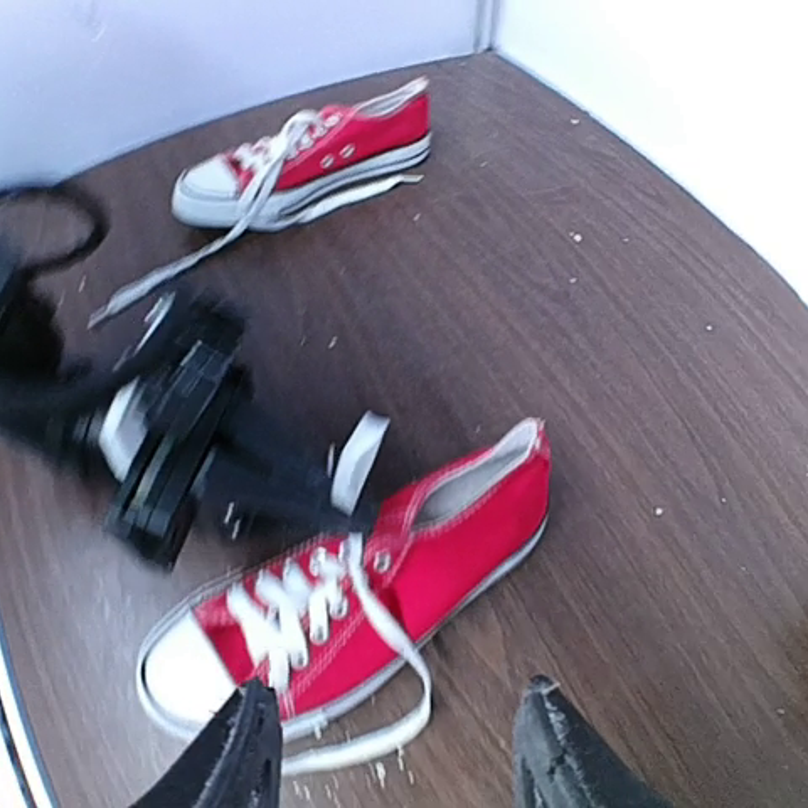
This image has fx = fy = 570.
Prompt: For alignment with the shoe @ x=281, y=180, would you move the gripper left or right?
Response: Left

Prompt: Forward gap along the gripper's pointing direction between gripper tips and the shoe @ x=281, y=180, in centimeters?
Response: About 42.4cm

